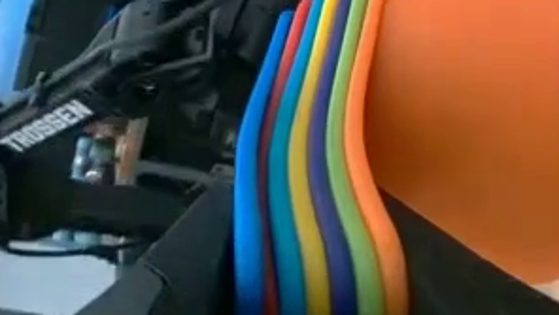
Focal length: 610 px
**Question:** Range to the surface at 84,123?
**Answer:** approx. 44.5 centimeters

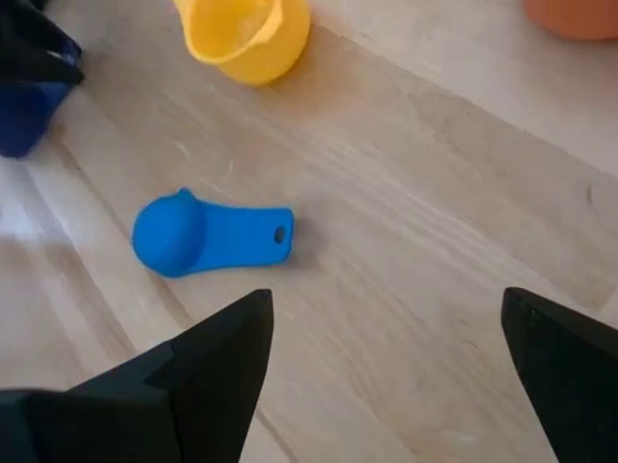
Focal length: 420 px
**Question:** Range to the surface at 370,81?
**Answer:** approx. 22.0 centimeters

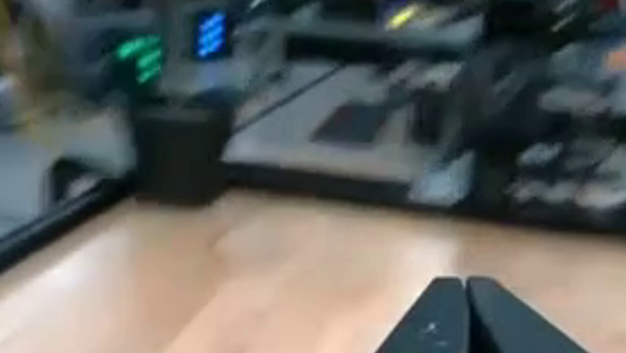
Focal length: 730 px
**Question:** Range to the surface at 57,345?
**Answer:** approx. 48.1 centimeters

